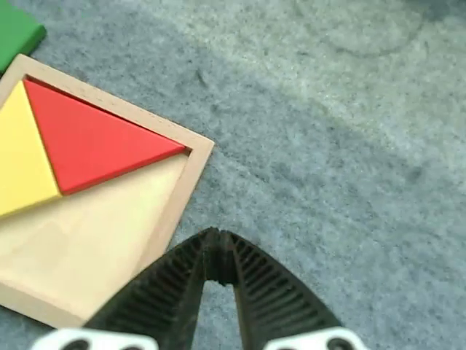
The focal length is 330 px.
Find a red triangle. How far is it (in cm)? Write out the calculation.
Position in the image: (92, 146)
Endpoints: (71, 193), (105, 112)
Size in pixels = √((105 − 71)² + (193 − 112)²) = 88 px
Real size ≈ 4.6 cm
Distance = focal length × real size ÷ size in pixels = 330 × 4.6 ÷ 88 = 17.2 cm
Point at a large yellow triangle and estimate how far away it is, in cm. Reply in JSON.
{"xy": [28, 184], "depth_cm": 16.7}
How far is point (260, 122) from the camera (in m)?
0.197
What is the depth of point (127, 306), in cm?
8.4
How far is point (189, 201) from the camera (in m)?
0.186
